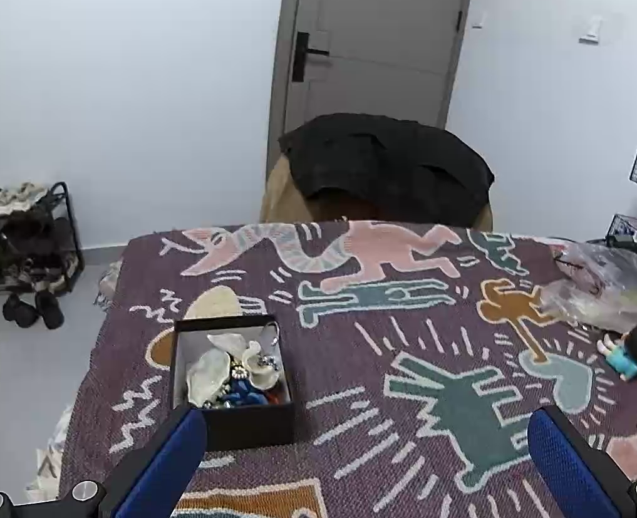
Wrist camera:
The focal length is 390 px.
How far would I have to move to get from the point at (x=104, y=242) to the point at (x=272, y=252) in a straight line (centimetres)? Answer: 161
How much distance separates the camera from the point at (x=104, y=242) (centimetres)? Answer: 180
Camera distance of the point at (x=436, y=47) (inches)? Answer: 64
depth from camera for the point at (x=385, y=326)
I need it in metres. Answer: 0.47
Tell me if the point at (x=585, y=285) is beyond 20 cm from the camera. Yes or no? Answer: Yes
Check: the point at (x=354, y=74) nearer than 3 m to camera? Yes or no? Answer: Yes
